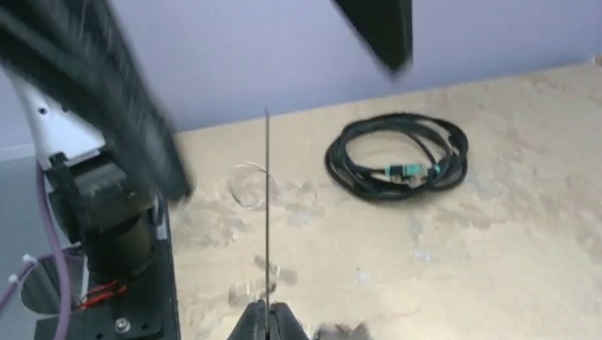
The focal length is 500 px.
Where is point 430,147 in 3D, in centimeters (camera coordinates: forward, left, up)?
(65.9, -16.7, 2.8)

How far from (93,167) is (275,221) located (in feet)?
0.73

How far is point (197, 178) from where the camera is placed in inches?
24.67

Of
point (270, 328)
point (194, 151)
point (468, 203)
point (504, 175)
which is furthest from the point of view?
point (194, 151)

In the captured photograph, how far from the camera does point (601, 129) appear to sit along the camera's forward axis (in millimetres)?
682

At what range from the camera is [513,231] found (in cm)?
53.1

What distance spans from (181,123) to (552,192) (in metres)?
0.50

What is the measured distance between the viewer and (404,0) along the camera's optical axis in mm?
161

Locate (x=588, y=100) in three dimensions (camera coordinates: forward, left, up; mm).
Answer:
(743, -415, 99)

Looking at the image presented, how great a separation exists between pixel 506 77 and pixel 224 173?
48.8cm

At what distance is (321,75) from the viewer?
0.76 metres

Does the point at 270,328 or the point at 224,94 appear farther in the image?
the point at 224,94

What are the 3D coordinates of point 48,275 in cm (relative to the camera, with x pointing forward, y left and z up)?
(48.8, 25.9, -10.8)

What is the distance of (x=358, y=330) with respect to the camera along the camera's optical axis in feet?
1.43

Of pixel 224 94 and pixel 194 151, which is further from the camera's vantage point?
pixel 224 94

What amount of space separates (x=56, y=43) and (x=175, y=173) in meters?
0.04

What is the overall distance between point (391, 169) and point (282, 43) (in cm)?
26.8

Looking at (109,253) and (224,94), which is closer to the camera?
(109,253)

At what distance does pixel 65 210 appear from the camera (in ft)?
1.30

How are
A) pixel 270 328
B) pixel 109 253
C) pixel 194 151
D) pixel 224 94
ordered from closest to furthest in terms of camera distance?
pixel 270 328 → pixel 109 253 → pixel 194 151 → pixel 224 94

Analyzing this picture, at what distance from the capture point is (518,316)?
0.44 metres

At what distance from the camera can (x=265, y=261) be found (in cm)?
50.6

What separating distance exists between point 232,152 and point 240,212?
128mm
